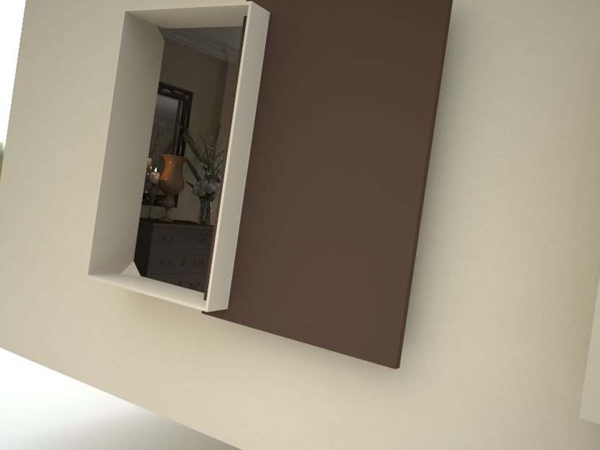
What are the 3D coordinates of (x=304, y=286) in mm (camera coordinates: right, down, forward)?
(18, 258, 2689)

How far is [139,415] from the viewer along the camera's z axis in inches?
204

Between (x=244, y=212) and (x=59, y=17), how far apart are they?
199 centimetres

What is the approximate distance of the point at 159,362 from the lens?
329cm

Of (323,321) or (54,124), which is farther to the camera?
(54,124)

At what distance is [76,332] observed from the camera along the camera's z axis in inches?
144

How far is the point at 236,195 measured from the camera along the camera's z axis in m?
2.84

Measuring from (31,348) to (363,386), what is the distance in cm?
223

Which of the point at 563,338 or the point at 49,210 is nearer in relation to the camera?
the point at 563,338

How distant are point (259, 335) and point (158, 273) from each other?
6.68 feet

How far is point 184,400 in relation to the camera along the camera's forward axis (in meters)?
3.19

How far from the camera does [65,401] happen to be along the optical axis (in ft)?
17.3

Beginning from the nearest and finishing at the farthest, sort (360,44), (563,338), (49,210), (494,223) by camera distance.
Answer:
(563,338) → (494,223) → (360,44) → (49,210)

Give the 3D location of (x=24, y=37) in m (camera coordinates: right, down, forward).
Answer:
(-1.76, -1.20, 4.06)

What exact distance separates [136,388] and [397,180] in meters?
1.84

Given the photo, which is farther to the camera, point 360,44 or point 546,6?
point 360,44

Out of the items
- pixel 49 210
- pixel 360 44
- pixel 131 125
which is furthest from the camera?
pixel 49 210

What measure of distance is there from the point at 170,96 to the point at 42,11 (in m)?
1.36

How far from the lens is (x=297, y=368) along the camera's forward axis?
2.84 meters

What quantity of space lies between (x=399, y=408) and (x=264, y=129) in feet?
4.33

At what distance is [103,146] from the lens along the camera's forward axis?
3.61 meters

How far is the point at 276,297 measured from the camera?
276 cm

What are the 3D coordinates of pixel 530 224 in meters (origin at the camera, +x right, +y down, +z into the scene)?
(0.85, 0.00, 2.32)
